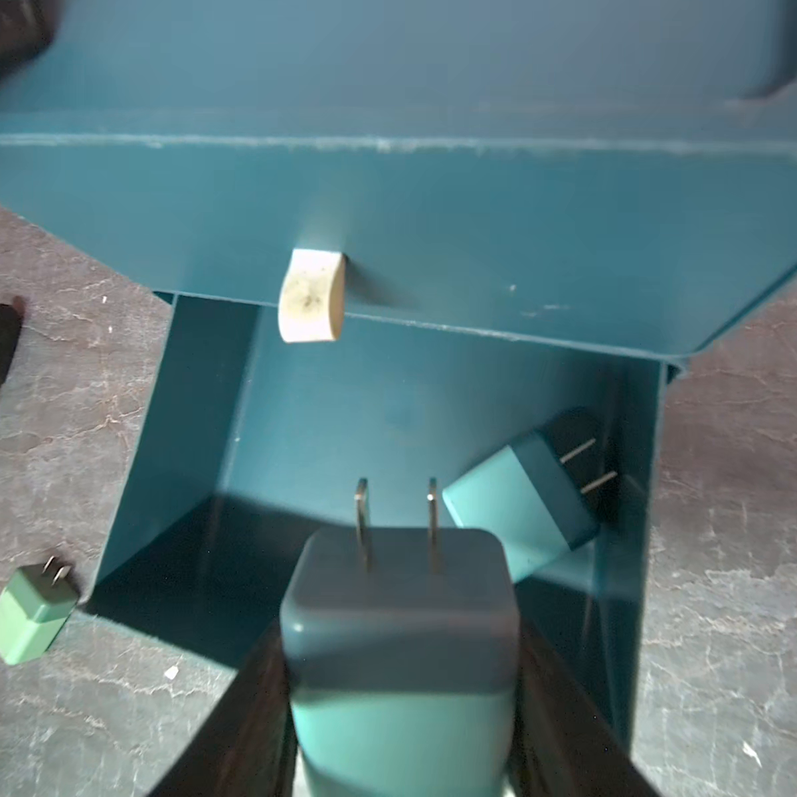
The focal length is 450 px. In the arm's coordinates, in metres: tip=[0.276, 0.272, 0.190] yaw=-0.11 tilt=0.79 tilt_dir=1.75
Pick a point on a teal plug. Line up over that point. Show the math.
Teal plug: at (398, 600)
Spot straight below the gripper: (400, 646)
Error right in the image ≈ 0.007 m
Error up in the image ≈ 0.012 m
Image right, in the arm's axes = (cos(yaw), sin(yaw)) = (cos(-0.11), sin(-0.11)) = (0.994, -0.110)
Image up, in the arm's axes = (-sin(yaw), cos(yaw)) = (0.110, 0.994)
Move = error right * image right + error up * image up = 0.007 * (0.994, -0.110) + 0.012 * (0.110, 0.994) = (0.008, 0.011) m
New position = tip + move = (0.276, 0.272) + (0.008, 0.011) = (0.284, 0.283) m
Length of the move = sqrt(0.008^2 + 0.011^2) = 0.014 m
Lined up before moving (within 0.02 m)? 0.014 < 0.02, so yes
